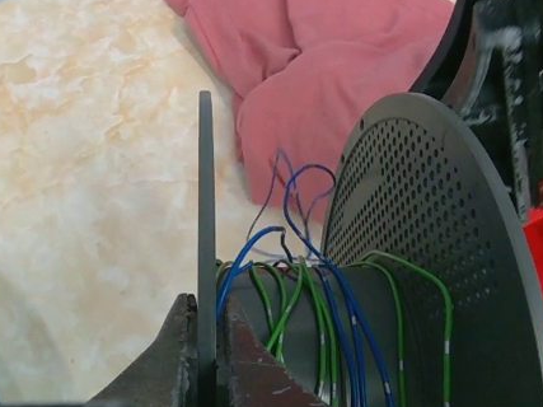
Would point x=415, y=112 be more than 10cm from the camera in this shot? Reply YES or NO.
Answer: YES
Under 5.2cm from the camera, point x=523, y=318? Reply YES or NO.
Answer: NO
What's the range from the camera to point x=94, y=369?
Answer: 39.3cm
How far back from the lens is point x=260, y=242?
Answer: 45.5cm
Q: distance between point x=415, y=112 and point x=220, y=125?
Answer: 33.1cm
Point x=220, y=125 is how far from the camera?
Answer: 49.0cm
